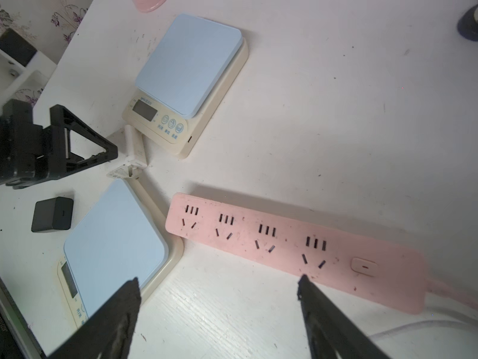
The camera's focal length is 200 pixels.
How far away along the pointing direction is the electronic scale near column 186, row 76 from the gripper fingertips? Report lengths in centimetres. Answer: 23.2 centimetres
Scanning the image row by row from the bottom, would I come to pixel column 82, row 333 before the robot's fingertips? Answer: yep
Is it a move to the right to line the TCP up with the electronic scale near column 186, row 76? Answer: nope
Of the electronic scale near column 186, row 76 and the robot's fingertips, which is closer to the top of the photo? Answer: the electronic scale near column 186, row 76
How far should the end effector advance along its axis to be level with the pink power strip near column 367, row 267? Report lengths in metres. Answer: 0.050 metres
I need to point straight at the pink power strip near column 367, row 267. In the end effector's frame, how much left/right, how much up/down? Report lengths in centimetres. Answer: right: 11.8 centimetres, down: 4.0 centimetres
